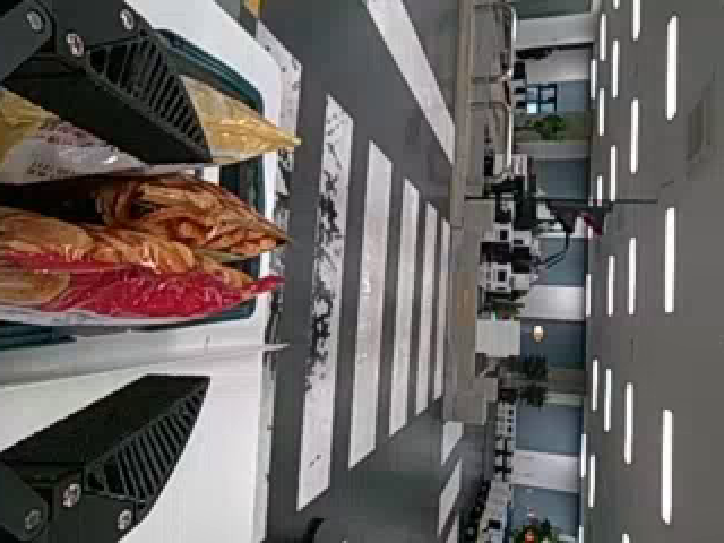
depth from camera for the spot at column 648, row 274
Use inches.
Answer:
Around 273.1 inches.
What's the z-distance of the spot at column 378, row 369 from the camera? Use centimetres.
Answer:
It's about 379.5 centimetres away.
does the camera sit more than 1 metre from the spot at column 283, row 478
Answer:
Yes.
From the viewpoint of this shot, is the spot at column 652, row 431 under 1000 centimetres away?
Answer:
Yes.
